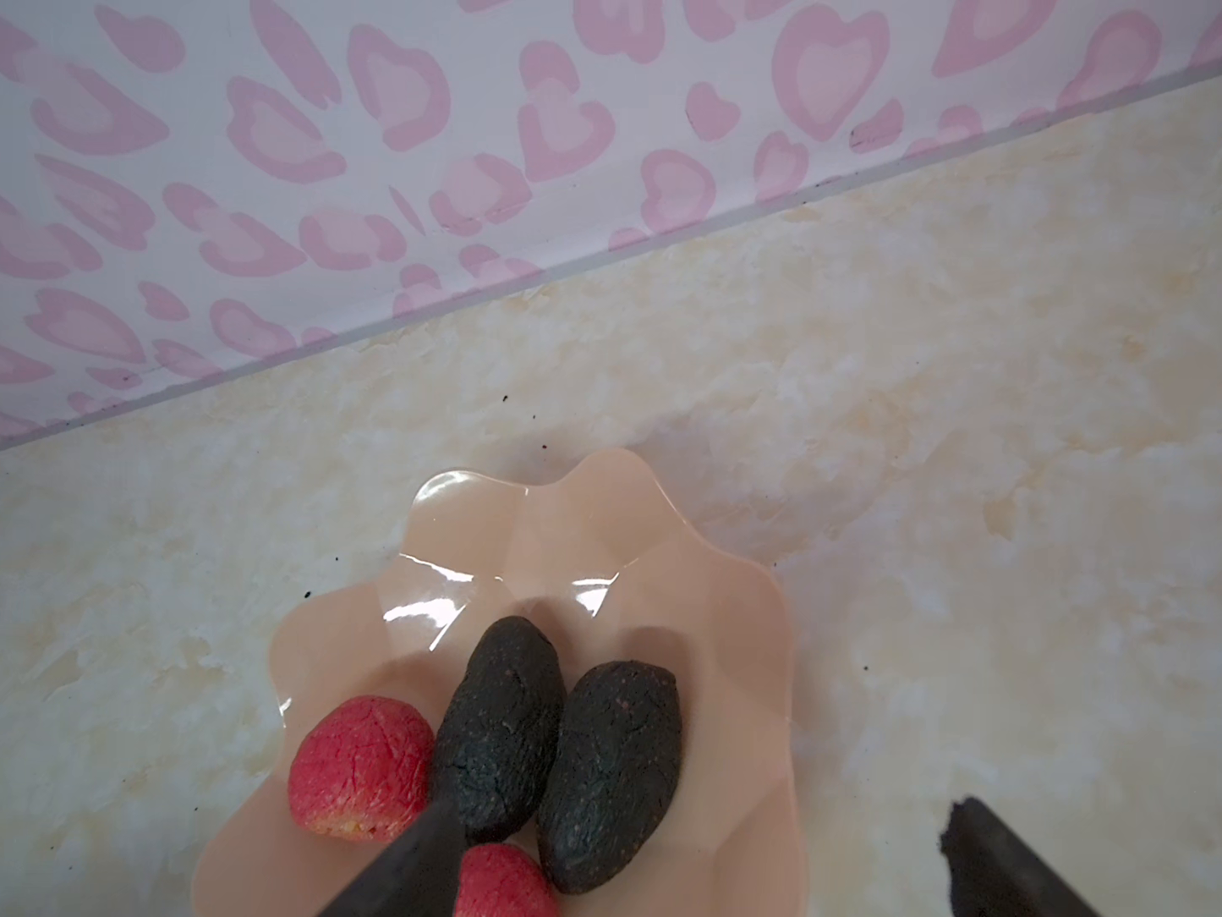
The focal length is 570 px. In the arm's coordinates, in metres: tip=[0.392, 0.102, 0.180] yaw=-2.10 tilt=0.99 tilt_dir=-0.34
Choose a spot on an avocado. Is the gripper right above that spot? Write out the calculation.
Avocado: at (615, 776)
Where the gripper would land: (781, 833)
Offset right in the picture ≈ -0.063 m
Offset up in the picture ≈ 0.017 m
Picture right, in the arm's axes = (cos(yaw), sin(yaw)) = (cos(-2.10), sin(-2.10)) = (-0.505, -0.863)
Picture up, in the arm's axes = (-sin(yaw), cos(yaw)) = (0.863, -0.505)
Move = offset right · picture right + offset up · picture up = -0.063 · (-0.505, -0.863) + 0.017 · (0.863, -0.505) = (0.046, 0.046) m
Target = tip + move = (0.392, 0.102) + (0.046, 0.046) = (0.438, 0.148) m
Distance to move = √(0.046² + 0.046²) = 0.065 m
Lined up (within 0.02 m)? 0.065 ≥ 0.02, so no
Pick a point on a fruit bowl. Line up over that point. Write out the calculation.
Fruit bowl: at (581, 551)
Where the gripper would land: (781, 833)
Offset right in the picture ≈ -0.095 m
Offset up in the picture ≈ 0.116 m
Picture right, in the arm's axes = (cos(yaw), sin(yaw)) = (cos(-2.10), sin(-2.10)) = (-0.505, -0.863)
Picture up, in the arm's axes = (-sin(yaw), cos(yaw)) = (0.863, -0.505)
Move = offset right · picture right + offset up · picture up = -0.095 · (-0.505, -0.863) + 0.116 · (0.863, -0.505) = (0.148, 0.023) m
Target = tip + move = (0.392, 0.102) + (0.148, 0.023) = (0.540, 0.125) m
Distance to move = √(0.148² + 0.023²) = 0.150 m
Lined up before moving (within 0.02 m)? 0.150 ≥ 0.02, so no
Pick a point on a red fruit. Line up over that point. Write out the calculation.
Red fruit: at (356, 791)
Where the gripper would land: (781, 833)
Offset right in the picture ≈ -0.165 m
Offset up in the picture ≈ 0.013 m
Picture right, in the arm's axes = (cos(yaw), sin(yaw)) = (cos(-2.10), sin(-2.10)) = (-0.505, -0.863)
Picture up, in the arm's axes = (-sin(yaw), cos(yaw)) = (0.863, -0.505)
Move = offset right · picture right + offset up · picture up = -0.165 · (-0.505, -0.863) + 0.013 · (0.863, -0.505) = (0.095, 0.136) m
Target = tip + move = (0.392, 0.102) + (0.095, 0.136) = (0.487, 0.238) m
Distance to move = √(0.095² + 0.136²) = 0.166 m
Lined up before moving (within 0.02 m)? 0.166 ≥ 0.02, so no
